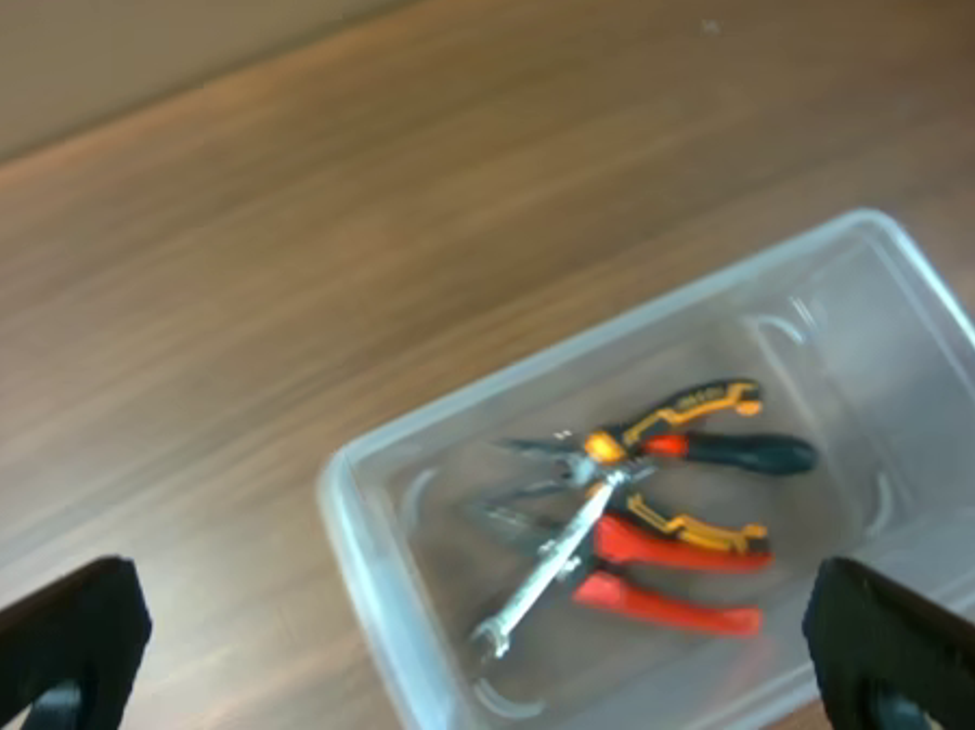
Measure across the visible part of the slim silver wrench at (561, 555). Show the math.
Real size: about 12.2 cm
Endpoints: (488, 643), (629, 476)
Size in the image = sqrt((629 - 488)^2 + (643 - 476)^2) = 219 px
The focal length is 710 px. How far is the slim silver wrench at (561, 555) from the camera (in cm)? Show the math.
Depth = focal length * real size / size in the image = 710 * 12.2 / 219 = 39.6 cm
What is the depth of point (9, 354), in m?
0.434
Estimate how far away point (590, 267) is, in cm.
45.0
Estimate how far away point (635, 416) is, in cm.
42.4
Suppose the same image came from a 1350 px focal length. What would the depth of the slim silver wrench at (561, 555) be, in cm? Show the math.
Depth = focal length * real size / size in the image = 1350 * 12.2 / 219 = 75.2 cm
